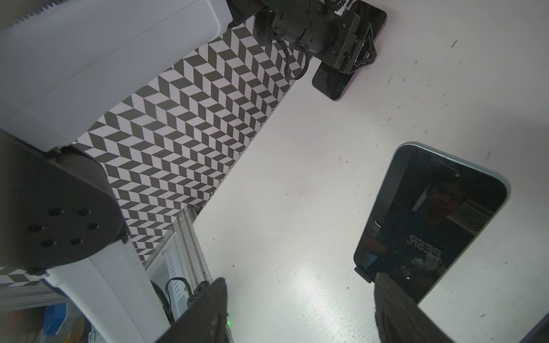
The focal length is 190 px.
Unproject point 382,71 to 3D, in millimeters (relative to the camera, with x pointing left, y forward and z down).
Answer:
(-161, 339, -181)

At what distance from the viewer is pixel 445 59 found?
0.954 feet

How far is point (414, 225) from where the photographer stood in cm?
16.0

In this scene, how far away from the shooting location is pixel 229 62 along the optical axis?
1.303 feet

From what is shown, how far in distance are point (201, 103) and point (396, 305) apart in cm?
45.9

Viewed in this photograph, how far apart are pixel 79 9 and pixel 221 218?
1.267 ft

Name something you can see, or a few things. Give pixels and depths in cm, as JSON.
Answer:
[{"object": "phone", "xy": [430, 226], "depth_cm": 15.1}]

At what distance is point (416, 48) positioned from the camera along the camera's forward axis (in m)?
0.318

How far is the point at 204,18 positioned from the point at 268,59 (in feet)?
1.005

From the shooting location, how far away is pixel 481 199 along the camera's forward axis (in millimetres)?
123

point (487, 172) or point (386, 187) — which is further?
point (386, 187)

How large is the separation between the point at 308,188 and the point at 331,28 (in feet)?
0.766

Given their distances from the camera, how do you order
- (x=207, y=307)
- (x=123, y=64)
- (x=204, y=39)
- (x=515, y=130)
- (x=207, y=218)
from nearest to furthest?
(x=207, y=307), (x=123, y=64), (x=204, y=39), (x=515, y=130), (x=207, y=218)

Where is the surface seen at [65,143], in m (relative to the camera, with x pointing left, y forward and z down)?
(0.163, 0.137, -0.024)

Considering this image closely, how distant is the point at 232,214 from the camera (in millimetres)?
439

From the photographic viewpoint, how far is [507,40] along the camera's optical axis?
257 millimetres

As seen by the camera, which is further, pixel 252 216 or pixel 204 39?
pixel 252 216

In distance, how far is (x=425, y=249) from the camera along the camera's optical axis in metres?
0.159
